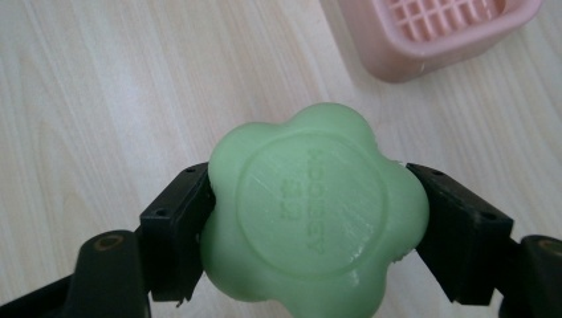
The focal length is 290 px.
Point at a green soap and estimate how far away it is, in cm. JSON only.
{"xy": [321, 215], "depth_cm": 6.9}
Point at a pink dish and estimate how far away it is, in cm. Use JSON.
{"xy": [428, 29], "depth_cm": 15.4}
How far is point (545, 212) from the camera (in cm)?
16.6
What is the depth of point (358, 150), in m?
0.073
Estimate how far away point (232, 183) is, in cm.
7.6
